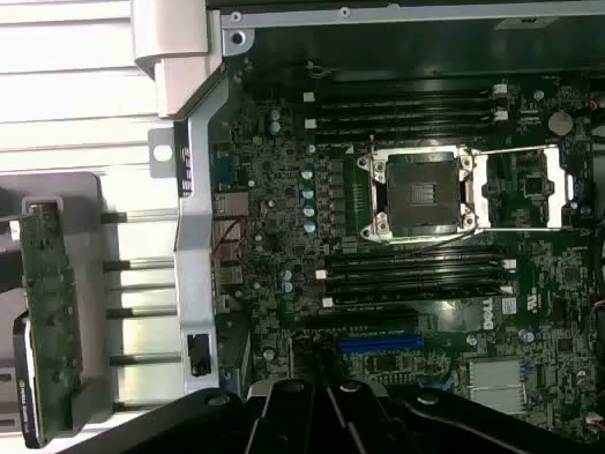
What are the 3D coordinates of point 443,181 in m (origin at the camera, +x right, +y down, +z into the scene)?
(0.112, -0.036, 0.361)

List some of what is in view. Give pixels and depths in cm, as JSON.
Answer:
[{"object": "gpu", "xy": [50, 326], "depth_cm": 31.0}]

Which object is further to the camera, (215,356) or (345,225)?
(345,225)

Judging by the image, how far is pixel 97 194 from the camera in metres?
0.366

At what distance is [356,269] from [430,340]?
0.084 meters

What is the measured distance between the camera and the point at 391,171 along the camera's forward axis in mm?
358

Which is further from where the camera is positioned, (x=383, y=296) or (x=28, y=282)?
(x=383, y=296)

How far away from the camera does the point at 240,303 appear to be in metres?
0.356

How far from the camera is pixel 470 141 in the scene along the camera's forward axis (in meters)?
0.360

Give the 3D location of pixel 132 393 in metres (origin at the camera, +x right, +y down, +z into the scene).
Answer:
(-0.143, 0.140, 0.381)

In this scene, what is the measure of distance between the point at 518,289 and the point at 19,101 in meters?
0.435

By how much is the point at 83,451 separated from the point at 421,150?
0.325m

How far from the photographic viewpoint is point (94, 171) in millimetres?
368

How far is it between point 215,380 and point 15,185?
0.869 feet

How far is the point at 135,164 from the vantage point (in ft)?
1.212

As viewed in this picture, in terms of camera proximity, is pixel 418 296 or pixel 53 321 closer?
pixel 53 321

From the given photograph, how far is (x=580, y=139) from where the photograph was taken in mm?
367

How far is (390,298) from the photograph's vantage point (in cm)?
36.5
